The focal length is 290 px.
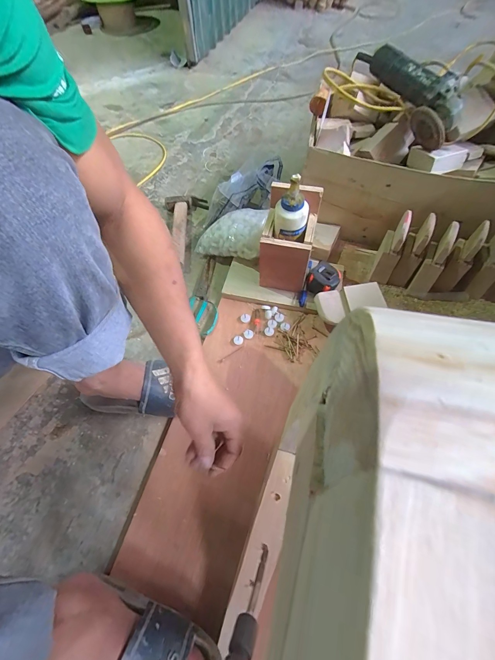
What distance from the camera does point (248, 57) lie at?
137.5cm

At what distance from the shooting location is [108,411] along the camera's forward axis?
0.540m

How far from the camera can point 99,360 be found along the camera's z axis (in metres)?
0.326

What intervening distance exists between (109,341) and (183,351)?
83mm

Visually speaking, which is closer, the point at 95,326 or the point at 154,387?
the point at 95,326

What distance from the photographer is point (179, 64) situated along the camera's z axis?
1356mm

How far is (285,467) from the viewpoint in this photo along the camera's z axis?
0.300 meters

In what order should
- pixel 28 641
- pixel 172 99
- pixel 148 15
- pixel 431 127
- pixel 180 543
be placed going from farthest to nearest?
1. pixel 148 15
2. pixel 172 99
3. pixel 431 127
4. pixel 180 543
5. pixel 28 641

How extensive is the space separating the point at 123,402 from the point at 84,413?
101 millimetres

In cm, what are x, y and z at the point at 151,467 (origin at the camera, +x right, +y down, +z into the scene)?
(-16.8, 23.9, 50.0)

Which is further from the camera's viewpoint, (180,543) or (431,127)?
(431,127)

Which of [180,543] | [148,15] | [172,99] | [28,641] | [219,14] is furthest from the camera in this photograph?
[148,15]

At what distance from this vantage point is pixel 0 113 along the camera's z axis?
15.5 cm

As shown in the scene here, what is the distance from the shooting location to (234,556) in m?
0.428

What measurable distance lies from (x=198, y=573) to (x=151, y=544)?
0.265 feet

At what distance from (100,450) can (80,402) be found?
0.349ft

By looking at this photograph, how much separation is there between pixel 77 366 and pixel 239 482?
313 millimetres

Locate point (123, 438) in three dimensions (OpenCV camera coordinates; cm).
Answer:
(-23.1, 20.1, 53.4)

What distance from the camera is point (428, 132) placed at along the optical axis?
0.583 m

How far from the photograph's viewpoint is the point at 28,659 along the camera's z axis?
0.762 ft

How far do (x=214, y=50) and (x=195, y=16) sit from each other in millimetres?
221

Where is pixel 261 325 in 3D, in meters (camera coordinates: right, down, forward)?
(0.031, -0.009, 0.634)

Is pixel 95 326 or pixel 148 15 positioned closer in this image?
pixel 95 326
